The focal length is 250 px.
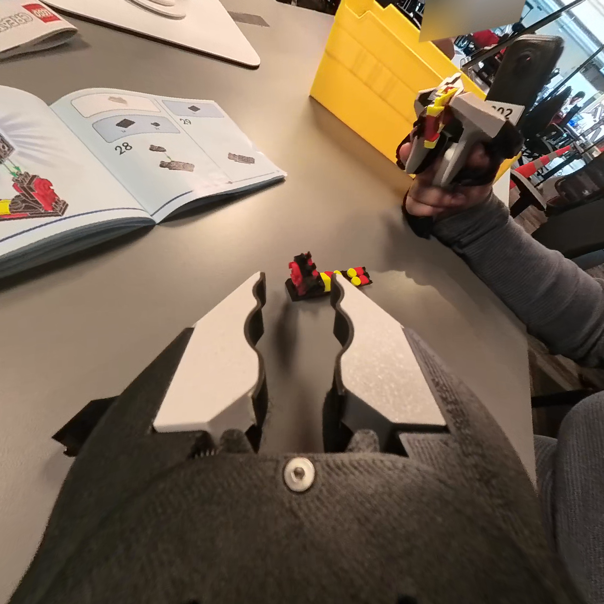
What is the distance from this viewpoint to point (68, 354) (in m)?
0.114

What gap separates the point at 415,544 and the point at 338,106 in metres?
0.440

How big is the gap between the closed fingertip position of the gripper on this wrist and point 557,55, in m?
0.326

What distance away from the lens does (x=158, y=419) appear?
6.4cm

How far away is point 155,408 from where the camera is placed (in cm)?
6.6

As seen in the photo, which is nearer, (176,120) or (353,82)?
(176,120)

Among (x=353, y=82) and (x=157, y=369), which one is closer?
(x=157, y=369)

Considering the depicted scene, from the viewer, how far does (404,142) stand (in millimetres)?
273

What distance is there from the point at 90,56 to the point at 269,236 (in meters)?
0.199

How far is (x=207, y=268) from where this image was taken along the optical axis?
6.48 inches

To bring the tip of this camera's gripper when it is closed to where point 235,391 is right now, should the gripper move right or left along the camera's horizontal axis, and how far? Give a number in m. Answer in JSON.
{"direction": "left", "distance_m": 0.019}

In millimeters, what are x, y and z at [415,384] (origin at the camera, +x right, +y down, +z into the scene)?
(33, 24, 73)

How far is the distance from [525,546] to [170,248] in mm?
183

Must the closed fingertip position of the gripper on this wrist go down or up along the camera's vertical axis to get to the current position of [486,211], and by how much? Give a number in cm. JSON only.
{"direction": "up", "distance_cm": 8.9}

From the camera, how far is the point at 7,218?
11.2 cm

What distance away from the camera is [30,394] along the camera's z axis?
10.3 centimetres

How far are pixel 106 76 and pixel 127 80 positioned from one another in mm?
14

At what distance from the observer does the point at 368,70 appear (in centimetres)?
31.0

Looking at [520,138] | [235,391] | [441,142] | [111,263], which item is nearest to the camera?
[235,391]

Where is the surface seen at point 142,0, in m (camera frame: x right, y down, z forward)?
(-0.160, -0.302, 0.254)

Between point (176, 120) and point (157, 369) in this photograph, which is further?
point (176, 120)

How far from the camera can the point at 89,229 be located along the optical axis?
12.9 cm

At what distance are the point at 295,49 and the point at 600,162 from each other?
461.9 cm

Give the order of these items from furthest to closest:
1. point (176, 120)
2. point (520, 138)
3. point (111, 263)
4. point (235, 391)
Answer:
point (520, 138) > point (176, 120) > point (111, 263) > point (235, 391)

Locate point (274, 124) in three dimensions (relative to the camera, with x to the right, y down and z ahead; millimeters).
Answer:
(-30, -196, 280)

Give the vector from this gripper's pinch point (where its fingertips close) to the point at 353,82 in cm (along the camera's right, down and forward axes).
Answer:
(6.6, -26.6, 17.3)

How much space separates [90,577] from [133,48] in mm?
350
